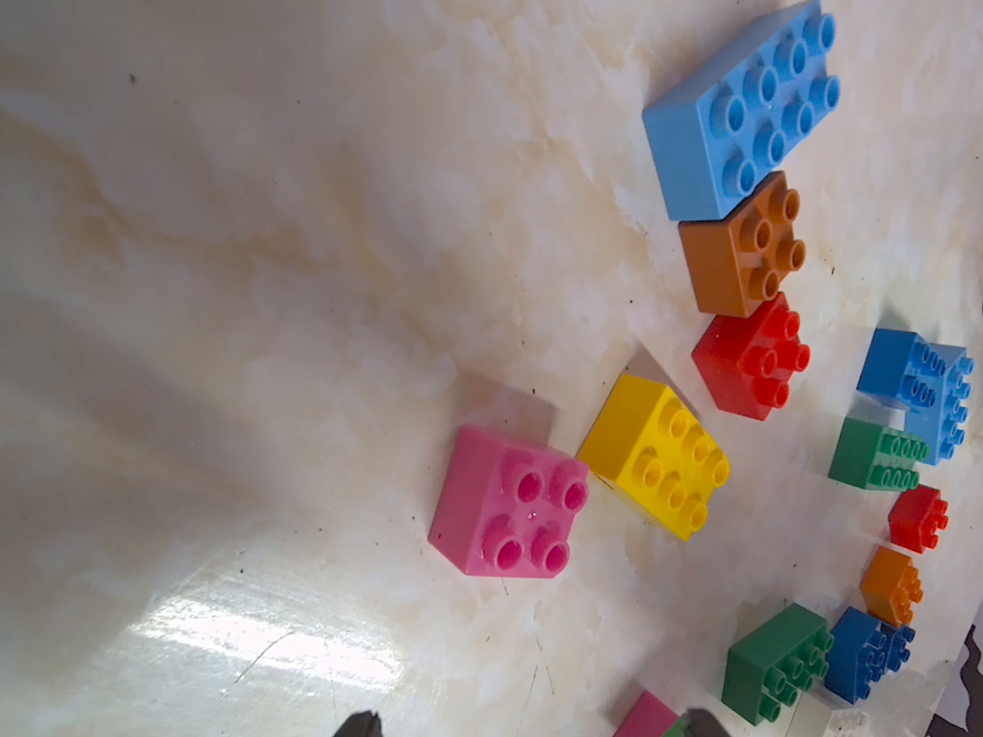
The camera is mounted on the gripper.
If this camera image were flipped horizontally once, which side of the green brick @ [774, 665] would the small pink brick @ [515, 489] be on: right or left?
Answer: Right
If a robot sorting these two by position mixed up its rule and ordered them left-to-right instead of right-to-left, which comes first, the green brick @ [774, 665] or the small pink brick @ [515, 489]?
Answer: The small pink brick
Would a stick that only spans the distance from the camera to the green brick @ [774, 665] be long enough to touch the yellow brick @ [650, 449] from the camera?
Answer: Yes
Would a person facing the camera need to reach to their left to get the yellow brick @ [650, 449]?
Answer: Yes
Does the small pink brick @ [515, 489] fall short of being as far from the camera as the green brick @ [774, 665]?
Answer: Yes
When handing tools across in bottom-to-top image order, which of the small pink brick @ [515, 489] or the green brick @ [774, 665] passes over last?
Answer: The small pink brick
